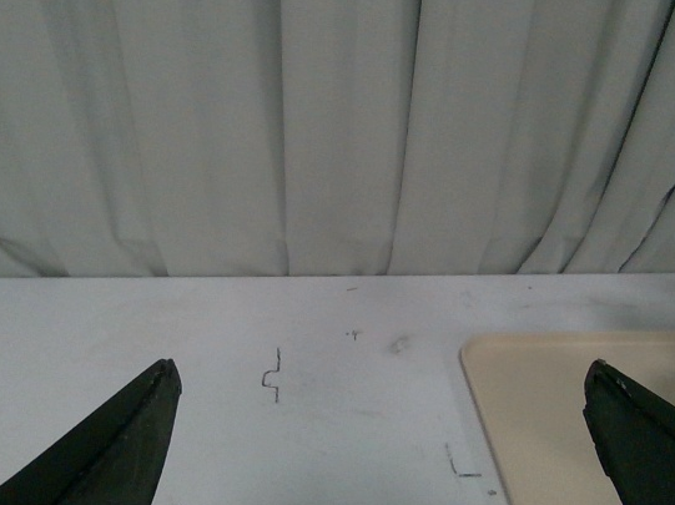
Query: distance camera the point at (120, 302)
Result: That's 55.3 cm.
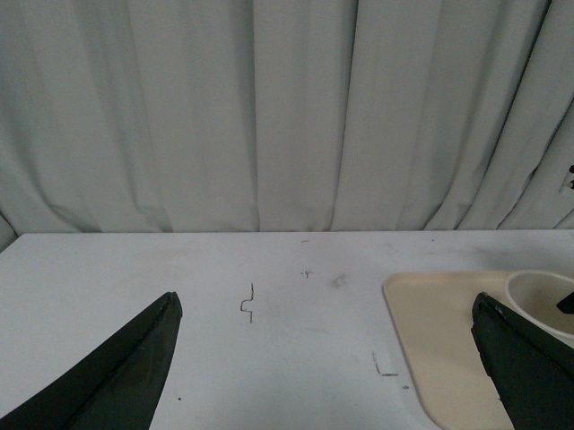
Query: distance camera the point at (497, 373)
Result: That's 8.9 cm.
